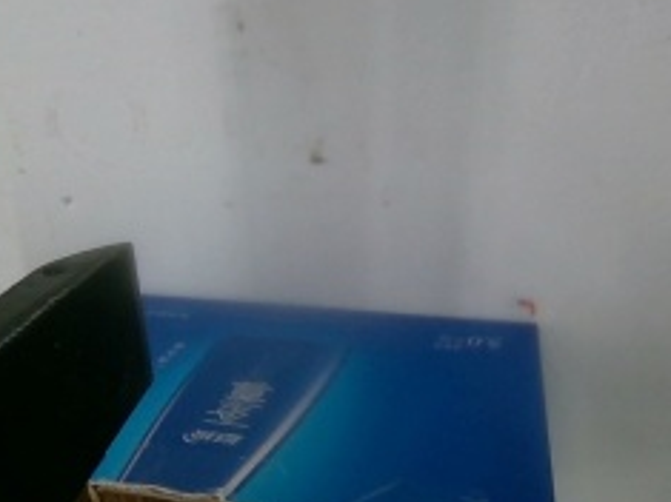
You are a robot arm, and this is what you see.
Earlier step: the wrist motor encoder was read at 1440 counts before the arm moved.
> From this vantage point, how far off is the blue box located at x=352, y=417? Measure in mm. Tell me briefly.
About 246 mm from the camera.
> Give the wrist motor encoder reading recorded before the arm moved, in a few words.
1440 counts
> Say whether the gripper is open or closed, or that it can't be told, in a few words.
Can't tell from this view.
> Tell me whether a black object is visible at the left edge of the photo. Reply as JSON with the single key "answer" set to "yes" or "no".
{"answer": "yes"}
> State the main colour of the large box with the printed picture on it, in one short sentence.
The box is mainly blue.
